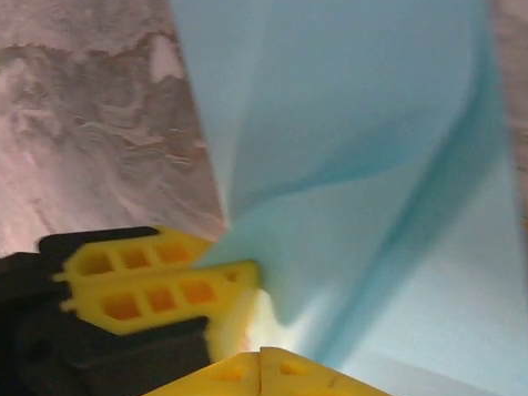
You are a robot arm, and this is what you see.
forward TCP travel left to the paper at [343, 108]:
4.8 cm
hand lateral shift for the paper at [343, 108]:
2.3 cm to the right
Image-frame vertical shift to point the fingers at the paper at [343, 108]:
up
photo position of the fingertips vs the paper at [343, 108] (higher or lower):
lower
